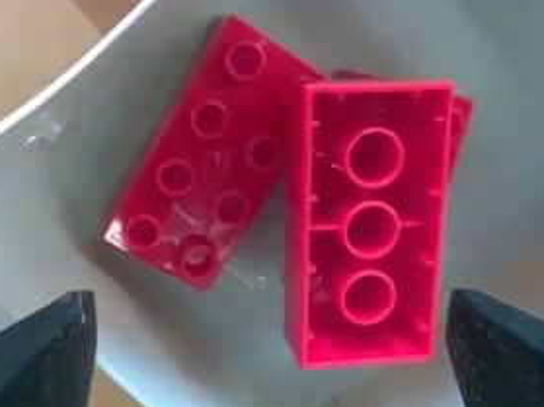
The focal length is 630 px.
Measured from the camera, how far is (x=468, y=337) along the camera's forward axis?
3.97 inches

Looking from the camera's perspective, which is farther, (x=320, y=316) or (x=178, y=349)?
(x=178, y=349)

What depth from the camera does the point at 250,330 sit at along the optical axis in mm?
193

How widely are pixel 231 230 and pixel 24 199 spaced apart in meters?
0.061

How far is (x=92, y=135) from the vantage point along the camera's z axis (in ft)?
0.553

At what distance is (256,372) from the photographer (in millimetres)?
200

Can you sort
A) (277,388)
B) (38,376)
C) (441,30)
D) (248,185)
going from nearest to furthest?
(38,376) → (248,185) → (441,30) → (277,388)

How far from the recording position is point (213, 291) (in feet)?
0.616

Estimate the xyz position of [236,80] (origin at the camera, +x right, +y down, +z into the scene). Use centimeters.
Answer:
(-0.9, -2.9, 15.1)

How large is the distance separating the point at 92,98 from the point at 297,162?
62 millimetres

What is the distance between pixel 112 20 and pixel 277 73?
49 millimetres

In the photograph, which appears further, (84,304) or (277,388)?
(277,388)

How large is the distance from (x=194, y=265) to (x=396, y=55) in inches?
3.17

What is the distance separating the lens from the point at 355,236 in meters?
0.143

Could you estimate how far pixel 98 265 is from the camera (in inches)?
7.12

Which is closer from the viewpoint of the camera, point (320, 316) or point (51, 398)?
point (51, 398)

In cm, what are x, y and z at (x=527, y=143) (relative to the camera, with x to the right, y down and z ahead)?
(7.5, -1.8, 19.2)

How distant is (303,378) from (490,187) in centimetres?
8.2

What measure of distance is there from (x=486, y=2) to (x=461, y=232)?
0.066 meters

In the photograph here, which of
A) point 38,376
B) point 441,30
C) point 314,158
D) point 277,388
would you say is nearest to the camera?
point 38,376

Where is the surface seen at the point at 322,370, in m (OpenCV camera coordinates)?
(0.015, 0.053, 0.200)

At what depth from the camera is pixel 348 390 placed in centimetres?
20.3

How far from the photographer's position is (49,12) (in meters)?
0.163
